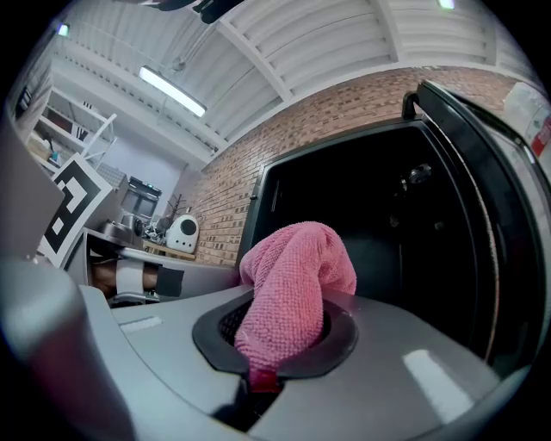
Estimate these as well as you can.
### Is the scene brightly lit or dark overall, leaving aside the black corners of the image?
The room is brightly lit, though the inside of the black compartment is dark.

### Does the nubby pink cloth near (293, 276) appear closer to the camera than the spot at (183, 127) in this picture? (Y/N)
Y

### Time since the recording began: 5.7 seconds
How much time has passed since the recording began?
5.7 seconds

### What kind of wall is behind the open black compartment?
A brick wall is behind the open black compartment.

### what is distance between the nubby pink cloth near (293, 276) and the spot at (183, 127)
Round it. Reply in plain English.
From the nubby pink cloth near (293, 276) to the spot at (183, 127) it is 3.2 meters.

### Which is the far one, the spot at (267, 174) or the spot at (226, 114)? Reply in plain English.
Of the spot at (267, 174) and the spot at (226, 114), the one farther from the camera is the spot at (226, 114).

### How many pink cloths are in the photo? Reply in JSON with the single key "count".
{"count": 1}

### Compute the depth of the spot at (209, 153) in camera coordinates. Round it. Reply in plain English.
From the viewpoint of this photo, the spot at (209, 153) is 2.4 meters away.

